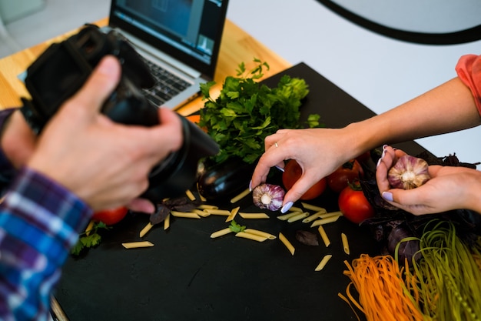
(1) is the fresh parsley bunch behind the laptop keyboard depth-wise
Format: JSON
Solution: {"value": false}
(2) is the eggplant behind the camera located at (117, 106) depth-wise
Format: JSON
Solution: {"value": true}
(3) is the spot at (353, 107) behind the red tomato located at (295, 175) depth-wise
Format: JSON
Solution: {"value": true}
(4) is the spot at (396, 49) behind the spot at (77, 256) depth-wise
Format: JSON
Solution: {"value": true}
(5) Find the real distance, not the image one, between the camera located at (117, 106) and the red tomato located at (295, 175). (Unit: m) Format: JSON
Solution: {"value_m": 0.433}
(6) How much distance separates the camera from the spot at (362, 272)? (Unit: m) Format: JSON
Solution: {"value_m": 1.075}
